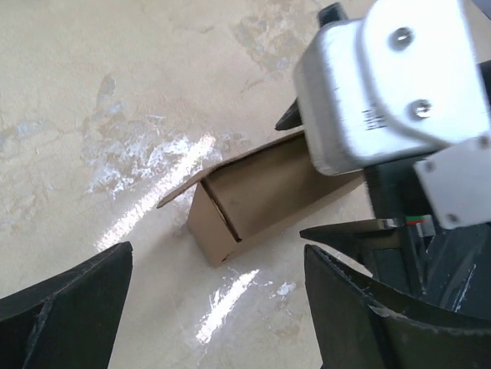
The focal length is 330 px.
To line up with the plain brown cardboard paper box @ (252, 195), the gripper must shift right.
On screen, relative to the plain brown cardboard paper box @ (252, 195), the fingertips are lower.
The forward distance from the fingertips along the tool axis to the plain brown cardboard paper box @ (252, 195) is 2.7 in.
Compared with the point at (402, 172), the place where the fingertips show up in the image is lower.
